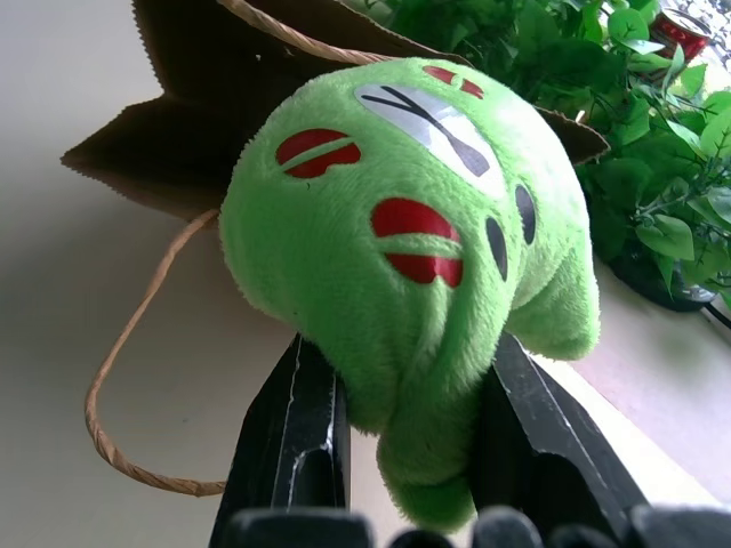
the surface at column 484, row 404/the surface at column 691, row 142 farther from lens:
surface at column 691, row 142
the surface at column 650, row 337 camera depth (metres):
0.359
distance between the surface at column 615, row 119 and the surface at column 564, row 351 (metres):
0.358
